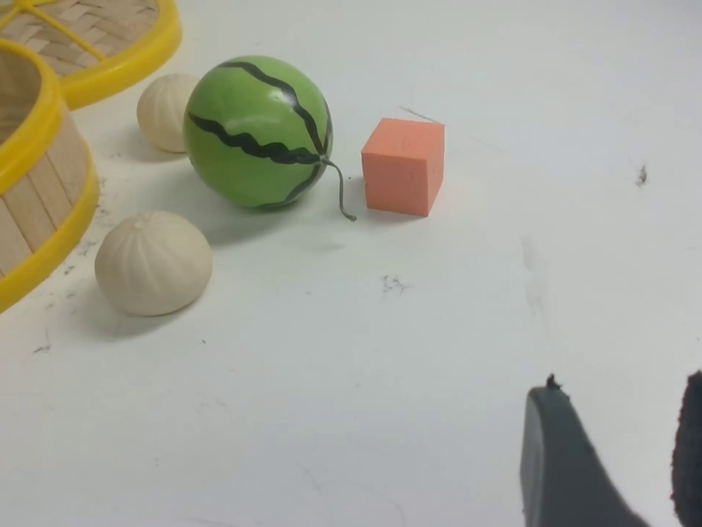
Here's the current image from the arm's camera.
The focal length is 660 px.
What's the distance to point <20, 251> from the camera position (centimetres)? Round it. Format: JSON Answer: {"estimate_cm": 33}
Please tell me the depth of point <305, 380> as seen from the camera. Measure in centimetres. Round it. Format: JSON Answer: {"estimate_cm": 28}
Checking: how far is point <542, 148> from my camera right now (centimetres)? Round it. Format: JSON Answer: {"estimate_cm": 38}
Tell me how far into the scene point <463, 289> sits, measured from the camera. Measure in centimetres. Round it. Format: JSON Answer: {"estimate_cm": 30}
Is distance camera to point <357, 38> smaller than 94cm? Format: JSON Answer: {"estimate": true}
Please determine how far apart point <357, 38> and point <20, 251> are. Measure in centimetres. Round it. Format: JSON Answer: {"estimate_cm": 29}
